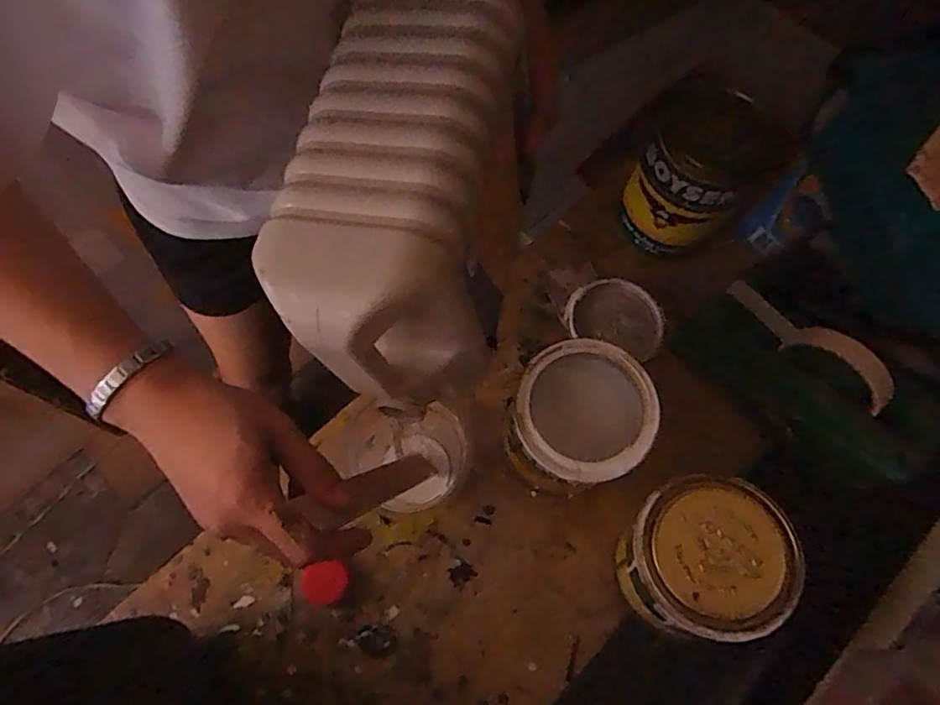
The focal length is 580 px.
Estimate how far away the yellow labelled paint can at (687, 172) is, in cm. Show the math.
Opposite edges: (747, 98), (639, 246)
Physical size ≈ 17.6 cm
Apparent size = √((747 − 639)² + (246 − 98)²) = 183 px
Depth = focal length × physical size / apparent size = 580 × 17.6 / 183 = 55.8 cm
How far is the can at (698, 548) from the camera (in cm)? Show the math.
Opposite edges: (615, 558), (804, 558)
Physical size ≈ 13.9 cm
Apparent size = 804 − 615 = 189 px
Depth = focal length × physical size / apparent size = 580 × 13.9 / 189 = 42.7 cm
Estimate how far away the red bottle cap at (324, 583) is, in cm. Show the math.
Opposite edges: (299, 582), (349, 582)
Physical size ≈ 4.2 cm
Apparent size = 349 − 299 = 50 px
Depth = focal length × physical size / apparent size = 580 × 4.2 / 50 = 48.7 cm
